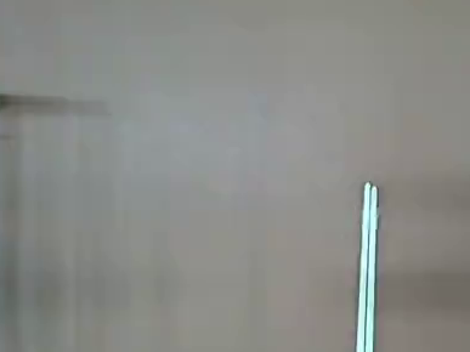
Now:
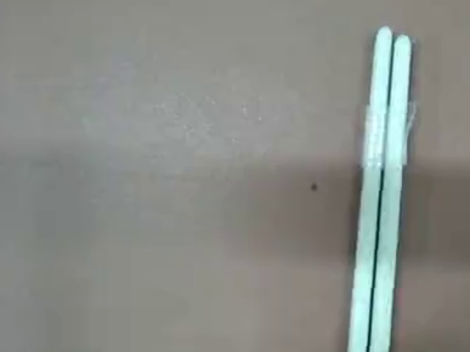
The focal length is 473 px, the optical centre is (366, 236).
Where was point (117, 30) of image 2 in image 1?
[274, 186]
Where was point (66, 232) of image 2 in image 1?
[257, 256]
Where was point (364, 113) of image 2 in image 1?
[361, 211]
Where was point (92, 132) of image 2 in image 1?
[266, 221]
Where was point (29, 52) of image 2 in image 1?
[244, 195]
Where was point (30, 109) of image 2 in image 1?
[245, 214]
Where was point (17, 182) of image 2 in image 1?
[240, 239]
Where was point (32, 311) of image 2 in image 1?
[244, 285]
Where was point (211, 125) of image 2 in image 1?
[308, 217]
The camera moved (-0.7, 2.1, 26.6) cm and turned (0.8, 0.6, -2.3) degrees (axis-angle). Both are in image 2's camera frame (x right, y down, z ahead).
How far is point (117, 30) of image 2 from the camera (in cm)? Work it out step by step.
Same point in image 1: (274, 186)
Lens distortion: small
Without the rotation = (274, 186) rotated by (-0.8, -0.6, 2.3) degrees = (271, 189)
Shift in y = 189 - 30 = 159 px
Pixels from centre = 189 - 236 = -47 px
Depth = (focal length * move down - pixels from centre * move ahead) / shift = (473 * 2.1 - (-47) * 26.6) / 159 = (993.3 - (-1250.2)) / 159 = 2243.5 / 159 = 14.1 cm
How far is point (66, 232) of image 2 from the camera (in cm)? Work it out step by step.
Same point in image 1: (257, 256)
Lens distortion: small
Without the rotation = (257, 256) rotated by (-0.8, -0.6, 2.3) degrees = (251, 258)
Shift in x = 251 - 66 = 185 px
Pixels from centre = 251 - 366 = -115 px
Depth = (focal length * move right - pixels from centre * move ahead) / shift = (473 * (-0.7) - (-115) * 26.6) / 185 = (-331.1 - (-3059)) / 185 = 2727.9 / 185 = 14.7 cm
